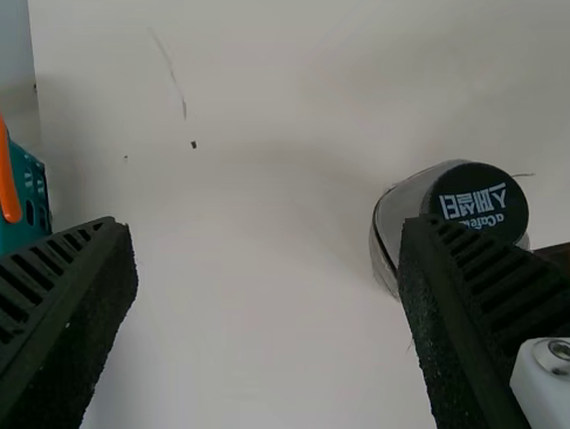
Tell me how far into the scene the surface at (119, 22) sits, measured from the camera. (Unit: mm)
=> 408 millimetres.
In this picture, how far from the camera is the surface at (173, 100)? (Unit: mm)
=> 385 millimetres.
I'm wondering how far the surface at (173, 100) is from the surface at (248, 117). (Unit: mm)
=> 68 millimetres.
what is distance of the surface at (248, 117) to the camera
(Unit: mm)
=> 373 millimetres.
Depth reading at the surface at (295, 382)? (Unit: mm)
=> 327 millimetres.
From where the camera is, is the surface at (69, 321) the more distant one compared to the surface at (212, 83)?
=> No.
